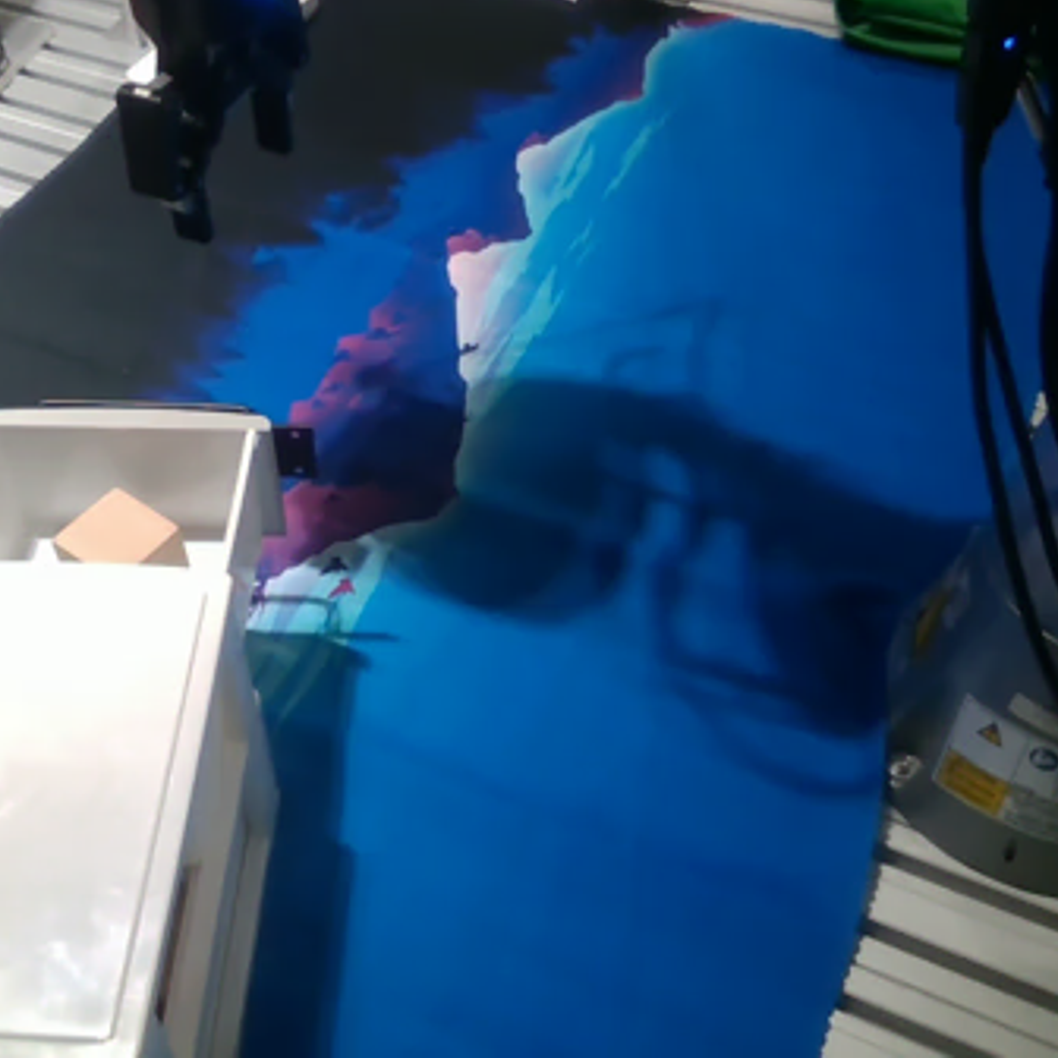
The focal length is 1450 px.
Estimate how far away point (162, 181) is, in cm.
74.6
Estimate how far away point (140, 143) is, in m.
0.74
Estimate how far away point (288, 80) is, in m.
0.82
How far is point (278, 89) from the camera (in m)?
0.82
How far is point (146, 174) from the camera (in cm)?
75.5
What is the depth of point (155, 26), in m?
0.72
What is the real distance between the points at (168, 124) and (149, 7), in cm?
5.6
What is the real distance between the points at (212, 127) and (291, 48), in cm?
9.5
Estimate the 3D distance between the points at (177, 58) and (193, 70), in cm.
1.0
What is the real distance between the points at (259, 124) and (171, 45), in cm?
12.8
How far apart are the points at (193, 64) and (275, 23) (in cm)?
9.6
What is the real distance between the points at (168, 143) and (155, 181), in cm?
2.6
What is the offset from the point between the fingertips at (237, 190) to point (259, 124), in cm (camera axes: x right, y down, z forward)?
1.1, -4.2, 1.6
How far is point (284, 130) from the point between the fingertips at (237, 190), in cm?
4.6
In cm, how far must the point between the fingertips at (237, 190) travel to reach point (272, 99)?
5.6
